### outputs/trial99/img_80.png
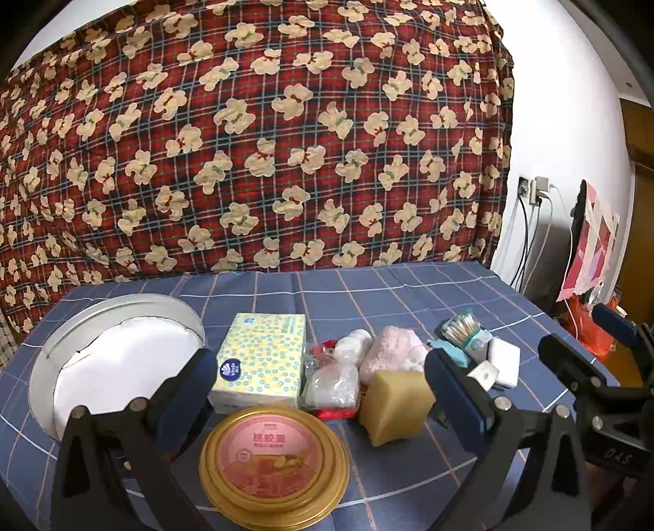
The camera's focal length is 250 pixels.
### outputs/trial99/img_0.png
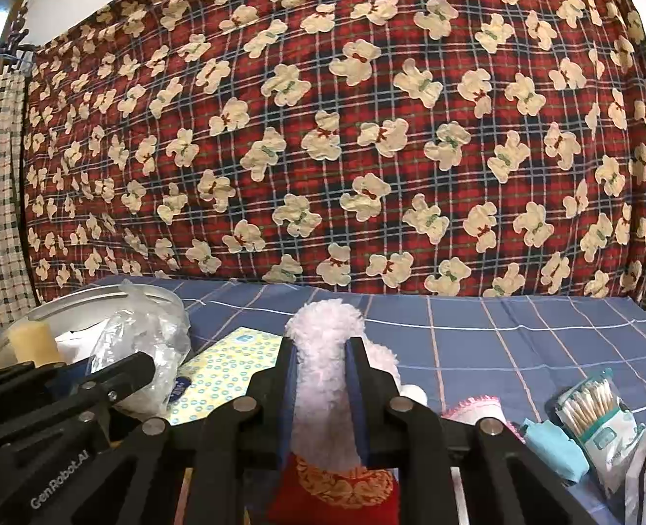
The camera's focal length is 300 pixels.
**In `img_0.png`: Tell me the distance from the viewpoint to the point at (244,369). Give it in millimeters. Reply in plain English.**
By my estimate, the point at (244,369) is 201 mm from the camera.

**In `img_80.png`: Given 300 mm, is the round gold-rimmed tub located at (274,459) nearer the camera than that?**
yes

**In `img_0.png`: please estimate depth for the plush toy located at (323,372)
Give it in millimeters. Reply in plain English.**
The camera is separated from the plush toy located at (323,372) by 108 mm.

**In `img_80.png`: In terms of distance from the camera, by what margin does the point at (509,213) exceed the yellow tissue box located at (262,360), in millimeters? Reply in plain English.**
The range offset of the point at (509,213) beyond the yellow tissue box located at (262,360) is 395 mm.

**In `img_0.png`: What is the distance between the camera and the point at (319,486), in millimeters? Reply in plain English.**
The point at (319,486) has a depth from the camera of 127 mm.

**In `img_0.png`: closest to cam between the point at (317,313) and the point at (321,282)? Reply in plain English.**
Of the point at (317,313) and the point at (321,282), the lower depth value goes to the point at (317,313).

